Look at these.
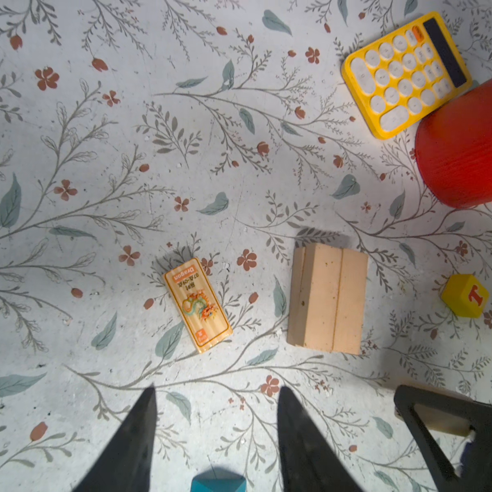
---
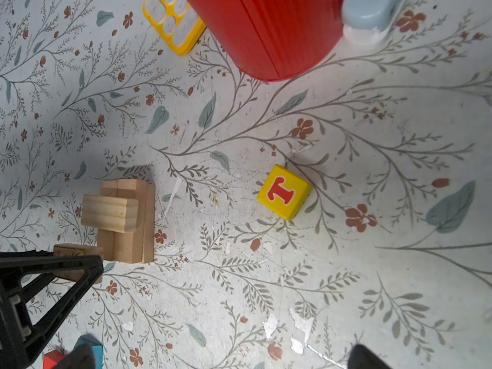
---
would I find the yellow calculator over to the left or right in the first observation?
Right.
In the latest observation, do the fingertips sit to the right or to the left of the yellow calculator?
Right.
